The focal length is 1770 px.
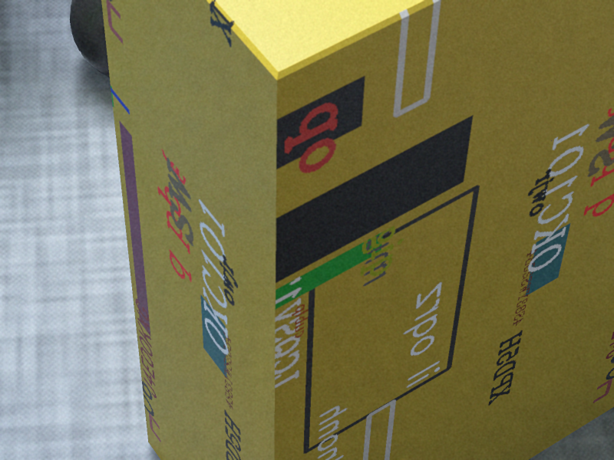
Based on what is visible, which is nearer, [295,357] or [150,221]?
[295,357]

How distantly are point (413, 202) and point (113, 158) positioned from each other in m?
0.213

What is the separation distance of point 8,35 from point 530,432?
218 millimetres

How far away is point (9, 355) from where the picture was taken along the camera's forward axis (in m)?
0.493

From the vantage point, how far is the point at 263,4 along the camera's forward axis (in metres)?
0.293

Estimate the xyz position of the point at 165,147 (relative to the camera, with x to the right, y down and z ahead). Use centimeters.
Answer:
(-2.8, -1.6, 34.8)

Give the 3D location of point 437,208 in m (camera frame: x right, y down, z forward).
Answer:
(0.025, -0.004, 0.346)

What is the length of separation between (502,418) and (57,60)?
0.654 ft

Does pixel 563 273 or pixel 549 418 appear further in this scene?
pixel 549 418

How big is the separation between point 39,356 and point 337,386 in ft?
0.469

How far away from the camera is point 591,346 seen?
0.444 m

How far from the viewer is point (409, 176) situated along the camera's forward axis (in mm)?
331

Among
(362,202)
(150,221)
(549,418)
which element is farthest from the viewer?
(549,418)

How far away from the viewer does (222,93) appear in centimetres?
30.8

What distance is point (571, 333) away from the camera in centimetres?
43.1

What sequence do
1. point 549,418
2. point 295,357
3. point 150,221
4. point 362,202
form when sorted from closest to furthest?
point 362,202 → point 295,357 → point 150,221 → point 549,418

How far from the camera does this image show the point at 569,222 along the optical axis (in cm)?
38.6

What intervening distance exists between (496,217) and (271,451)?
7.1 cm

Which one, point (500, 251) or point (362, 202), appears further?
point (500, 251)

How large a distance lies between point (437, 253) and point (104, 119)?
0.209 metres

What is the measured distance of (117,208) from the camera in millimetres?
524

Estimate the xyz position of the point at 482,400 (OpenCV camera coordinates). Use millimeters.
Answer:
(42, 41, 427)

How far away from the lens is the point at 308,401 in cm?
37.2
